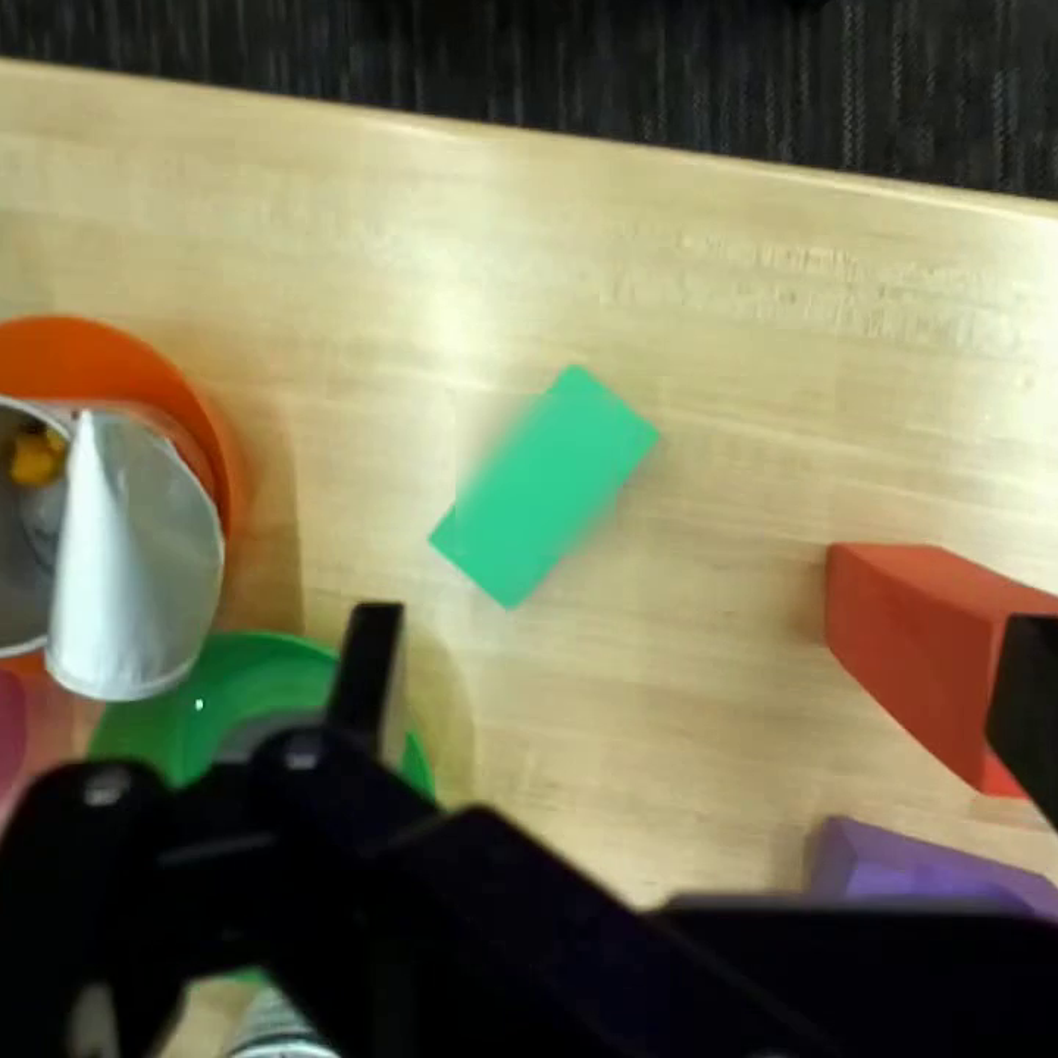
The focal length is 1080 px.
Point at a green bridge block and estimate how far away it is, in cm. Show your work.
Location: (541, 484)
Edges: (468, 576), (620, 399)
Span in pixels = √((620 − 468)² + (576 − 399)²) = 233 px
Physical span ≈ 7.3 cm
Depth = focal length × physical span / span in pixels = 1080 × 7.3 / 233 = 33.8 cm
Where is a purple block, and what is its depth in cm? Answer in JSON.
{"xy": [923, 866], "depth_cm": 34.8}
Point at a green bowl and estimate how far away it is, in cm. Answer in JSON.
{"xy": [213, 700], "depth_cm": 39.1}
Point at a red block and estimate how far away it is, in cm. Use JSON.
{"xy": [917, 645], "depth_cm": 27.0}
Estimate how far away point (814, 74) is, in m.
1.239
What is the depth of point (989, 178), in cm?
122.1
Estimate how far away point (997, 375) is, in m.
0.357
